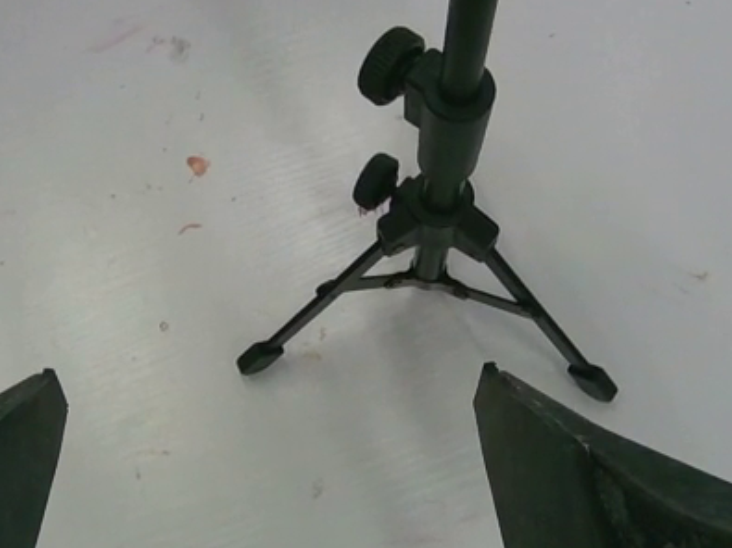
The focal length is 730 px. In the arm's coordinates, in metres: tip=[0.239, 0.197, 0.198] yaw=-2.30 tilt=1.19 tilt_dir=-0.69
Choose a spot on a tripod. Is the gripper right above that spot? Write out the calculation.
Tripod: at (447, 86)
Going straight down, the gripper lands at: (326, 469)
Gap right in the picture ~ 0.043 m
Gap up in the picture ~ 0.078 m
Picture right, in the arm's axes = (cos(yaw), sin(yaw)) = (cos(-2.30), sin(-2.30)) = (-0.666, -0.746)
Picture up, in the arm's axes = (-sin(yaw), cos(yaw)) = (0.746, -0.666)
Move = gap right * picture right + gap up * picture up = 0.043 * (-0.666, -0.746) + 0.078 * (0.746, -0.666) = (0.030, -0.084) m
Goal = tip + move = (0.239, 0.197) + (0.030, -0.084) = (0.269, 0.113) m
Length of the move = sqrt(0.030**2 + (-0.084)**2) = 0.089 m
Lined up (within 0.02 m)? 0.089 >= 0.02, so no
